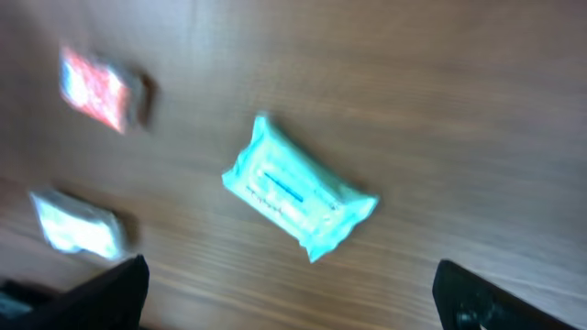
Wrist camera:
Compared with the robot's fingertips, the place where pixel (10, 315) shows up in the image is lower.
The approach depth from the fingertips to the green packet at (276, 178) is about 17 centimetres.
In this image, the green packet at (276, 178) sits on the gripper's left.
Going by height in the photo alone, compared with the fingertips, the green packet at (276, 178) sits higher.
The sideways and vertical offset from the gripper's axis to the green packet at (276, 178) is 1 centimetre to the left and 5 centimetres down.
